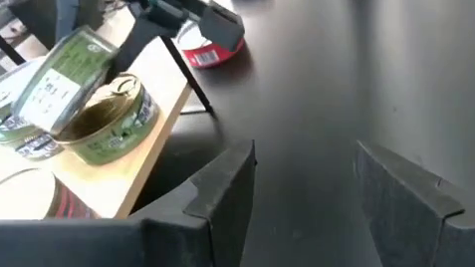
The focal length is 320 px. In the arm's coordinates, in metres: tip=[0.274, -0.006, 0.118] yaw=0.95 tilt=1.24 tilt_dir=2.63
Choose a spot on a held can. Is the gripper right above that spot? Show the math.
Held can: at (58, 87)
Going straight down, the gripper lands: below the picture
Offset right in the picture ≈ -0.177 m
Offset up in the picture ≈ 0.110 m
Picture right, in the arm's axes = (cos(yaw), sin(yaw)) = (cos(0.95), sin(0.95)) = (0.582, 0.813)
Picture up, in the arm's axes = (-sin(yaw), cos(yaw)) = (-0.813, 0.582)
Move = offset right × picture right + offset up × picture up = -0.177 × (0.582, 0.813) + 0.110 × (-0.813, 0.582) = (-0.192, -0.080) m
New position = tip + move = (0.274, -0.006) + (-0.192, -0.080) = (0.082, -0.086) m
Length of the move = √((-0.192)² + (-0.080)²) = 0.208 m
Lined up (within 0.02 m)? 0.208 ≥ 0.02, so no
